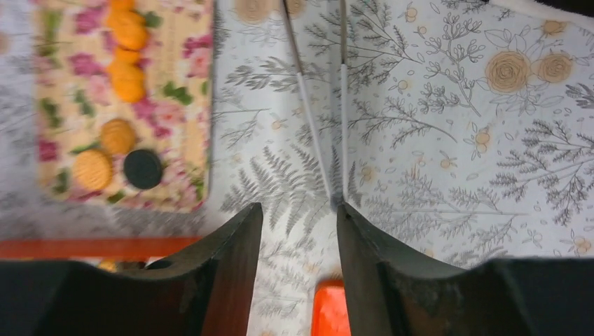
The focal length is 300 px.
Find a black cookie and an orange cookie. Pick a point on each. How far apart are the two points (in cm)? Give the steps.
Black cookie: pixel (143, 167), depth: about 33.5 cm
Orange cookie: pixel (92, 168), depth: about 34.5 cm
Difference in the image plane: about 6.5 cm
Depth difference = 34.5 - 33.5 = 1.0 cm
Total distance = sqrt(difference in the image plane^2 + depth difference^2) = sqrt(6.5^2 + 1.0^2) = 6.6 cm
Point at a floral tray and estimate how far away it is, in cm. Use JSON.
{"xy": [79, 104], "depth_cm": 35.1}
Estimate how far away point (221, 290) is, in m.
0.076
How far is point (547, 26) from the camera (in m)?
0.278
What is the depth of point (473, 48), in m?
0.289
